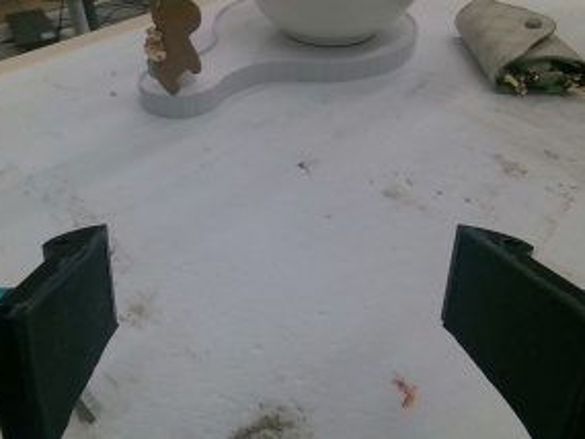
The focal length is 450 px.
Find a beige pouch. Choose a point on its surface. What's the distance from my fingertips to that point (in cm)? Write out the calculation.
Where the fingertips would meet: at (278, 275), depth ≈ 11.4 cm
Beige pouch: at (528, 62), depth ≈ 30.0 cm
Ahead = object depth − fingertip depth = 30.0 − 11.4 = 18.6 cm
Right of the fingertips ≈ 18.6 cm
Down from the fingertips ≈ -13.2 cm
Distance = √(ahead² + right² + down²) = √(18.6² + 18.6² + (-13.2)²) = 29.4 cm
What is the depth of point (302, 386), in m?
0.160
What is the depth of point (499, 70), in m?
0.300
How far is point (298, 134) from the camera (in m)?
0.277
